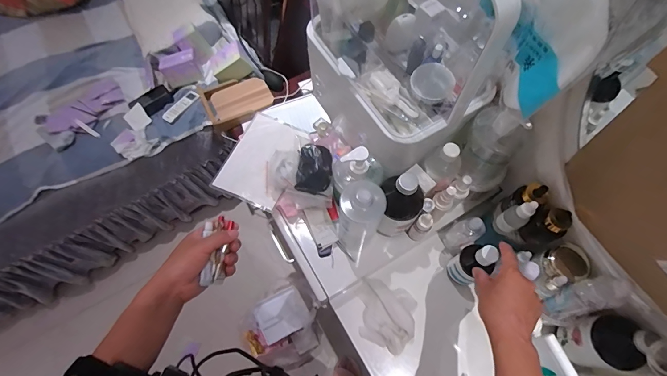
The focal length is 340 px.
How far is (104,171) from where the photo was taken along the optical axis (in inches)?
41.46

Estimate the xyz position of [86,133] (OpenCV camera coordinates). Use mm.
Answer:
(-783, -173, 1069)

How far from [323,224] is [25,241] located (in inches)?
42.31

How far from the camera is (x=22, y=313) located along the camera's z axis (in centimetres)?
132.2

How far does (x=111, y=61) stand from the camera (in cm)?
121.7

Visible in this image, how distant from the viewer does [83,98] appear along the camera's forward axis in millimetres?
1142

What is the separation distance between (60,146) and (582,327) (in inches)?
55.52

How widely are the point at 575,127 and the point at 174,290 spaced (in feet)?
1.831

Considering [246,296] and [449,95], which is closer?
[449,95]

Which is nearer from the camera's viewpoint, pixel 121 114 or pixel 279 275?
pixel 121 114

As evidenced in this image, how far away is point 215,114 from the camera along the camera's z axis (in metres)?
1.058

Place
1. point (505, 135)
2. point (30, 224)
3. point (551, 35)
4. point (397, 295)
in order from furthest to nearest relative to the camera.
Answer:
point (30, 224), point (397, 295), point (505, 135), point (551, 35)

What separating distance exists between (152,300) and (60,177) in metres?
0.889

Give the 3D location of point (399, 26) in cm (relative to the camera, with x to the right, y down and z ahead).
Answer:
(10.7, -26.3, 54.9)

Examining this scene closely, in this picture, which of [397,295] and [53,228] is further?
[53,228]

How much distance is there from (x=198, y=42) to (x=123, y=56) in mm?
309

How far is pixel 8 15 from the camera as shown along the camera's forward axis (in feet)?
4.235

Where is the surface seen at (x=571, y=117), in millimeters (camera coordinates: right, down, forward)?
(317, -94, 447)

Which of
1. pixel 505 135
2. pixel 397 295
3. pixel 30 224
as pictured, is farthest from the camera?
pixel 30 224

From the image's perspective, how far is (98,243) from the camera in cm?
123.8

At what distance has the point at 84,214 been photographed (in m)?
1.103

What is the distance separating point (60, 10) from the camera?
1.329m

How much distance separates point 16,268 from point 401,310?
1.284 metres
